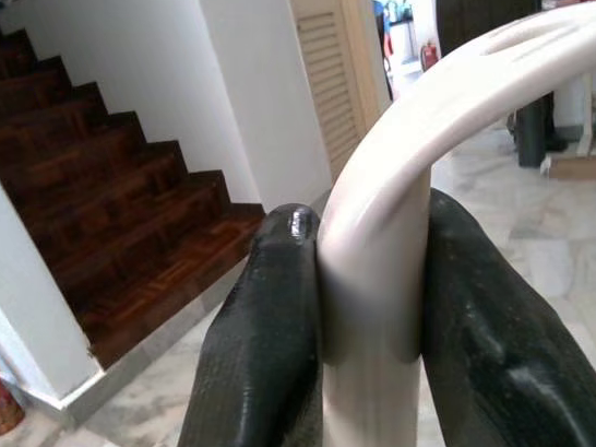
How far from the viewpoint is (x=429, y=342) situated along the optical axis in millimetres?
73

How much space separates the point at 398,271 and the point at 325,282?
0.040 ft

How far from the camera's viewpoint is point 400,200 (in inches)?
2.55

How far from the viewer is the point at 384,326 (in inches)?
2.95

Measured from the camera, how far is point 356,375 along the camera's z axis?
0.272 feet

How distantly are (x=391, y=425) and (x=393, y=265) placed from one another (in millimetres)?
42

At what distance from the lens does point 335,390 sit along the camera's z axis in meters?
0.09

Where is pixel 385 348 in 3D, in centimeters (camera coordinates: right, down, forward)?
(1.6, 2.2, 7.8)

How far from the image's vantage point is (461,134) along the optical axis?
6.1 cm

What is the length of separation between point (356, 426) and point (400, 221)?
49mm

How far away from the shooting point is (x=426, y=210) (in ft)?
0.23

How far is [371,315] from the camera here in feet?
0.24

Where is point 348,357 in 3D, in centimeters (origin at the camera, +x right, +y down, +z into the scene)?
(0.9, 2.5, 8.1)

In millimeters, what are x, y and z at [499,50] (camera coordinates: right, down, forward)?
(29, -25, 62)

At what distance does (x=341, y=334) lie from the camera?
7.8 centimetres
